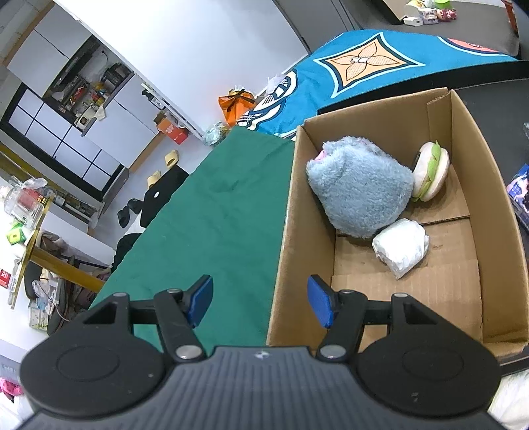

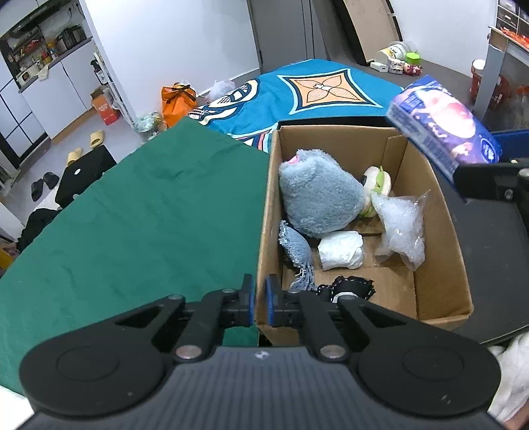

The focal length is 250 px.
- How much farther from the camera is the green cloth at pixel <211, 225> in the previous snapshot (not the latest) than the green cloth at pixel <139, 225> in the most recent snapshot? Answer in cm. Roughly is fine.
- 6 cm.
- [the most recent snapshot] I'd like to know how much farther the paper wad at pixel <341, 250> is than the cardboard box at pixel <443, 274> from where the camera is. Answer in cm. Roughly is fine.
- 6 cm.
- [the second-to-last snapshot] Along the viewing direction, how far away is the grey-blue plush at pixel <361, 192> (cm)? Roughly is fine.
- 17 cm.
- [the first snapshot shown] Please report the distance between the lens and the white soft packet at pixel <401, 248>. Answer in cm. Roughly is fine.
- 16 cm.
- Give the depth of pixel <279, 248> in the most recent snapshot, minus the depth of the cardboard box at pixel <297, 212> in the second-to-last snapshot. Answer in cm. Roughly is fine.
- 3 cm.
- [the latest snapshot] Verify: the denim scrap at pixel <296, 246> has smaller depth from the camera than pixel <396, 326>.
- No.
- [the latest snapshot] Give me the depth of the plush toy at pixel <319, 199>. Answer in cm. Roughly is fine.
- 21 cm.
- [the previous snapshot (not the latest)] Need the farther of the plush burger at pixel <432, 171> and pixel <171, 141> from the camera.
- Pixel <171, 141>.
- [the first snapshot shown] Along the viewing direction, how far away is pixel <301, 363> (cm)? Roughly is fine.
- 5 cm.
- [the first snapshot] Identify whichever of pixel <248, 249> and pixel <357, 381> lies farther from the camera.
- Pixel <248, 249>.
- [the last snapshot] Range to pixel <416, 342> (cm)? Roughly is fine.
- 6 cm.
